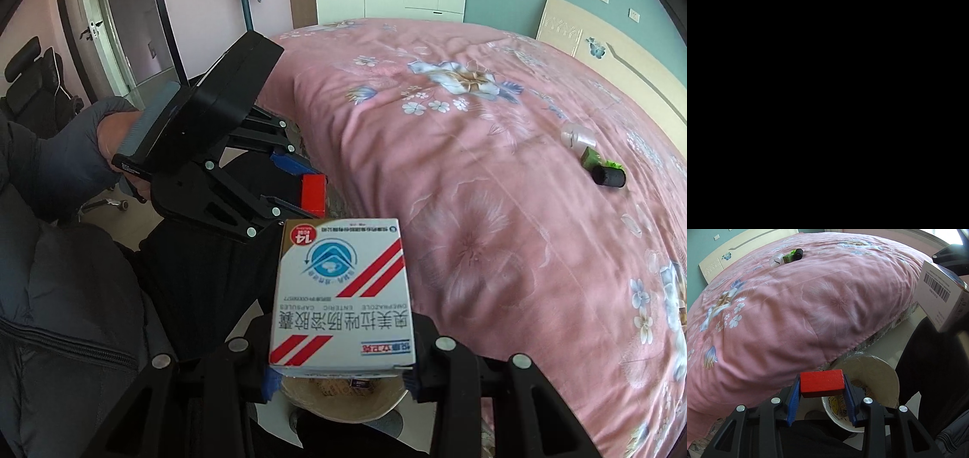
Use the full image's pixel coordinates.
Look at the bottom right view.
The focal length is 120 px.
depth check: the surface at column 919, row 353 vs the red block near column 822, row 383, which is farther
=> the surface at column 919, row 353
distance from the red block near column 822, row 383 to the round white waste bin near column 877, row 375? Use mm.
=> 398mm
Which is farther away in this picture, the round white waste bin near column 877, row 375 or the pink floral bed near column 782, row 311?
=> the round white waste bin
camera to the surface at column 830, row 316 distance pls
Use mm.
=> 216mm
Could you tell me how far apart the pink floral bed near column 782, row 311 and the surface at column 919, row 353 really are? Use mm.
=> 364mm
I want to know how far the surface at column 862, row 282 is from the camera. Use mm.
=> 227mm
